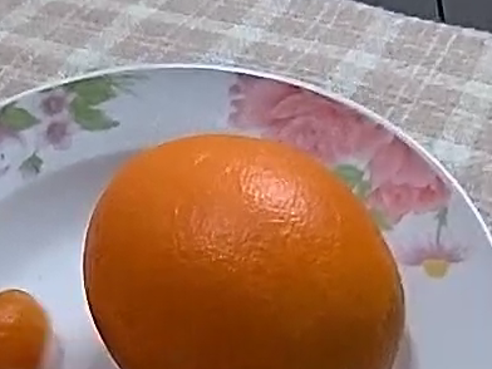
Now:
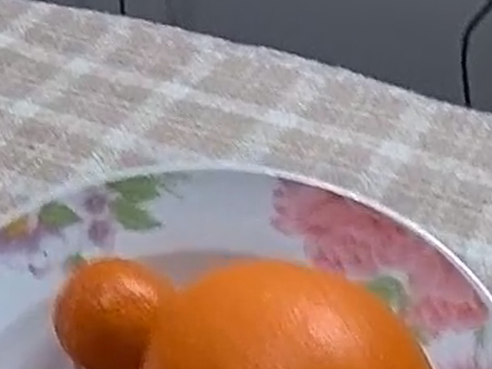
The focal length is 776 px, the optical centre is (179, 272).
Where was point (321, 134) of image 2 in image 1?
[287, 46]
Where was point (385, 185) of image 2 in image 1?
[351, 90]
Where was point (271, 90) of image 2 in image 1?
[237, 8]
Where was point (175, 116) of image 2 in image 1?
[140, 34]
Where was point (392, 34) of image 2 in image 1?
out of view
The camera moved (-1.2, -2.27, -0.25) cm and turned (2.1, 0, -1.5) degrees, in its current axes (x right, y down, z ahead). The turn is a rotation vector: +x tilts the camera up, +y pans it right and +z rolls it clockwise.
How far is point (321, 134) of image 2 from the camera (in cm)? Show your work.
Same point in image 1: (287, 46)
Lens distortion: too large to triangulate
Depth ≈ 30.1 cm
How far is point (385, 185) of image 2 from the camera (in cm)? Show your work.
Same point in image 1: (351, 90)
Lens distortion: too large to triangulate
Depth ≈ 28.0 cm
